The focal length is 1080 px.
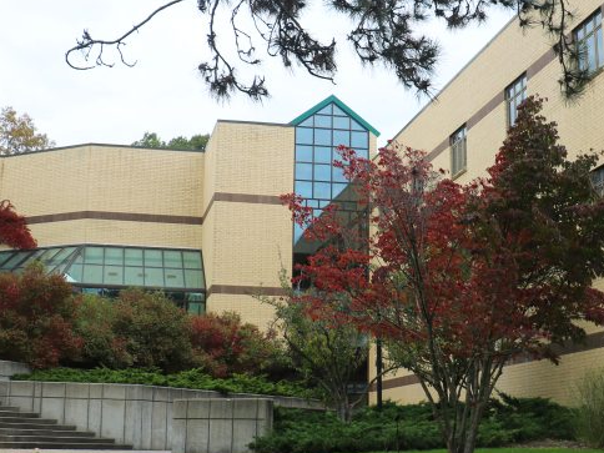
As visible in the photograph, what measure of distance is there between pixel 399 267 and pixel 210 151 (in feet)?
98.2

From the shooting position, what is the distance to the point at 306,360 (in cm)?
2387

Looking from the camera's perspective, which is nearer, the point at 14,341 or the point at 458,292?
the point at 458,292

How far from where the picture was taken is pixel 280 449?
675 inches

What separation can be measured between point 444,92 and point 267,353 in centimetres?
1013

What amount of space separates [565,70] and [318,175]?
33.8 metres

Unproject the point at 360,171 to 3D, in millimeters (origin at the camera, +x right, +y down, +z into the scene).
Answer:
(795, -751, 14671)

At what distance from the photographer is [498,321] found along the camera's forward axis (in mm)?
12987

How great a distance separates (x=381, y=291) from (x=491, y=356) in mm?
1669

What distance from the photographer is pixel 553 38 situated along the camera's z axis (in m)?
9.74

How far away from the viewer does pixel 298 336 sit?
24121 millimetres

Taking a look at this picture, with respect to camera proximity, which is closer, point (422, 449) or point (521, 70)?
point (422, 449)

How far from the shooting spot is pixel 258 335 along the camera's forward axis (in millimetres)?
30363

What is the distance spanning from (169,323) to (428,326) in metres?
15.3

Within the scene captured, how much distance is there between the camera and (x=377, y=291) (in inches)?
553

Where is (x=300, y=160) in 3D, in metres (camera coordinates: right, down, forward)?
(-0.07, -2.63, 42.73)

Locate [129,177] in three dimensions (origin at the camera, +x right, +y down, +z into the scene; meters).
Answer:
(-6.96, -1.97, 43.72)

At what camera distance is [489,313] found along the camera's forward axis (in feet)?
42.5

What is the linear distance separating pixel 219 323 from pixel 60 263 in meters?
12.7

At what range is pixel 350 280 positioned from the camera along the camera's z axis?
14218mm

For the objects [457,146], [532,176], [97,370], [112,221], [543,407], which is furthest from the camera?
[112,221]

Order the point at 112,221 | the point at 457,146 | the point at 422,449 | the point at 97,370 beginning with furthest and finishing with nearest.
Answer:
1. the point at 112,221
2. the point at 457,146
3. the point at 97,370
4. the point at 422,449
